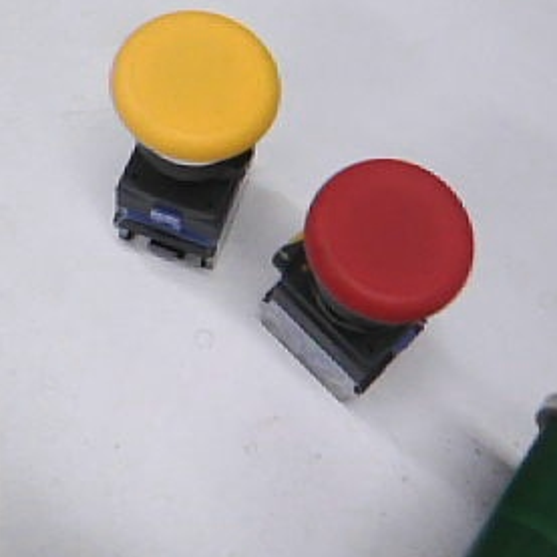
**How wide is the red button located at (389,230), so I know how far to open the claw? In centimeters, please.**
3.8 cm.

**How much jaw opening does the yellow button located at (192,79) require? In centimeters, please.**
3.8 cm.

